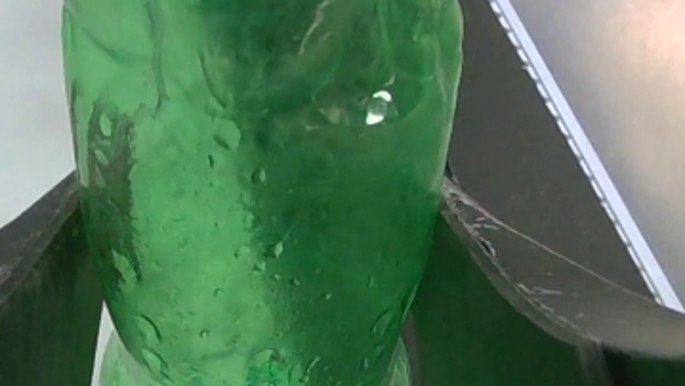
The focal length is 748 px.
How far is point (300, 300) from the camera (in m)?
0.11
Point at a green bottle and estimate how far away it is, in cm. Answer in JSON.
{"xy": [264, 125], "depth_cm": 9.6}
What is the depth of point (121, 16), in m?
0.10
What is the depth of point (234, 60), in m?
0.09
